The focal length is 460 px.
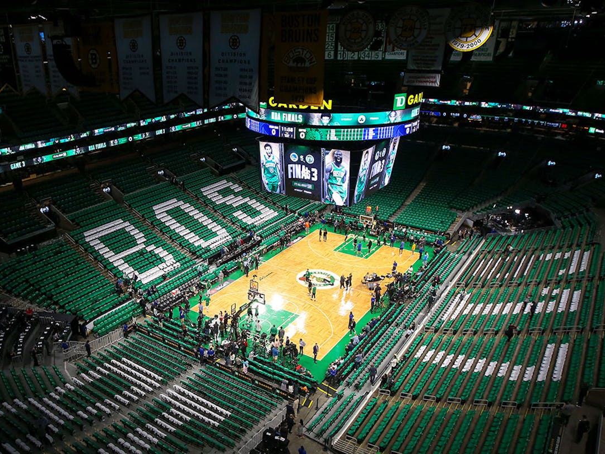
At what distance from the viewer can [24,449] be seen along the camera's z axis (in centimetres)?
1290

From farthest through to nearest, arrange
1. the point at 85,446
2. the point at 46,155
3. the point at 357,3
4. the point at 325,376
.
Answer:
the point at 46,155
the point at 357,3
the point at 325,376
the point at 85,446

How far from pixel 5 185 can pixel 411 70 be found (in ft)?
76.0

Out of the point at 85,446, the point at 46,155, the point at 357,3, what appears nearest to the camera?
the point at 85,446

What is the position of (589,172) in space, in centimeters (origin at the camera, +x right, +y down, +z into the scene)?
(1969, -370, 3042)

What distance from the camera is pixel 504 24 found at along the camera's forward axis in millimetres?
21237

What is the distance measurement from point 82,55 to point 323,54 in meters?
7.96

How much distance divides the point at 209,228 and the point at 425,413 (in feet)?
63.4

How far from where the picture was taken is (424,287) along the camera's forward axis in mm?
23190

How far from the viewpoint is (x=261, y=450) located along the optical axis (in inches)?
550

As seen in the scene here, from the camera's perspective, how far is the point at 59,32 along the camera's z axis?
14202 millimetres

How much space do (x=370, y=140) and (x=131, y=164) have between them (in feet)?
62.4

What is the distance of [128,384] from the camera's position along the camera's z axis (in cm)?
1708

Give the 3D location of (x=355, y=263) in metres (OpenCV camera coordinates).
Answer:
(3.23, 2.21, 27.28)

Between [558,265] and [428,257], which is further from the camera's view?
[428,257]

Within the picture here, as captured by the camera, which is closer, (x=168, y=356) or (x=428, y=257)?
(x=168, y=356)

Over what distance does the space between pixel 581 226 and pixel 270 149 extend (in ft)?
58.2

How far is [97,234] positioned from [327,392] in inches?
654

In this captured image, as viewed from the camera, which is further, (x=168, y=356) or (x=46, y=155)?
(x=46, y=155)

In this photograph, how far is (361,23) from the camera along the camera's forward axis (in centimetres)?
1352

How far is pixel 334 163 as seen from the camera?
770 inches

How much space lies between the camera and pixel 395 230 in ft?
102

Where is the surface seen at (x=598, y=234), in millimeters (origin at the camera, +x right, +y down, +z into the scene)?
(15110, 387, 22628)
